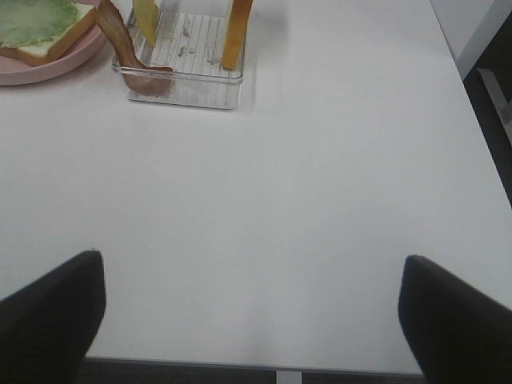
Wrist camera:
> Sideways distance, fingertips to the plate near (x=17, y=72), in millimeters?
left 236 millimeters
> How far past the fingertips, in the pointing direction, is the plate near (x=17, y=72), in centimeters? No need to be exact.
32 centimeters
